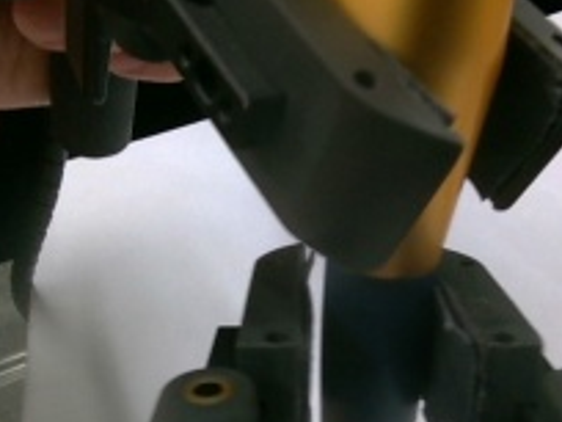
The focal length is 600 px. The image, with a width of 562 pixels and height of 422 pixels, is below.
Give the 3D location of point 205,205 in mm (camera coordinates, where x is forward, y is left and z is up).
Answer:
(368, 45, 3)

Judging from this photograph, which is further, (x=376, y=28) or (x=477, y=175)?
(x=477, y=175)

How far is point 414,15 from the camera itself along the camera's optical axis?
0.07m

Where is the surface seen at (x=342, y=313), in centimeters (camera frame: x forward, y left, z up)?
(8.3, -0.9, -1.4)

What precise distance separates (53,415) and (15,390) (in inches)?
46.37

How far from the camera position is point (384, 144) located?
0.198 feet

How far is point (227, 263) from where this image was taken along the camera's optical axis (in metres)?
0.31

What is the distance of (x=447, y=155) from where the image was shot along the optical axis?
5.9 cm

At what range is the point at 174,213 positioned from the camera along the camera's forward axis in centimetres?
36.7

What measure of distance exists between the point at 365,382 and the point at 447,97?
41mm

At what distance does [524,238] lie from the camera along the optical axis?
0.28m

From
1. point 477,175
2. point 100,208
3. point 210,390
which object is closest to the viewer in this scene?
point 210,390

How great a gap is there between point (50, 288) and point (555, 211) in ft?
0.88

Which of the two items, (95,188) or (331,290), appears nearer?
(331,290)

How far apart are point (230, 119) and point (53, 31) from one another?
0.08 m

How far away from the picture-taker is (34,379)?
0.881 feet

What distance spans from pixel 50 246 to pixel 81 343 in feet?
0.34

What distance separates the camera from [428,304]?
0.269 ft

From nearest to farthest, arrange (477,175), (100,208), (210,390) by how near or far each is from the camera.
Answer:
1. (210,390)
2. (477,175)
3. (100,208)

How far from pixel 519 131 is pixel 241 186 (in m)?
0.30

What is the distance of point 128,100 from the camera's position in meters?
0.17

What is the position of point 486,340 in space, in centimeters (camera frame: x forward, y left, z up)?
(7.0, -2.5, -1.6)

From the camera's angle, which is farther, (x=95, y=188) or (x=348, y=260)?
(x=95, y=188)
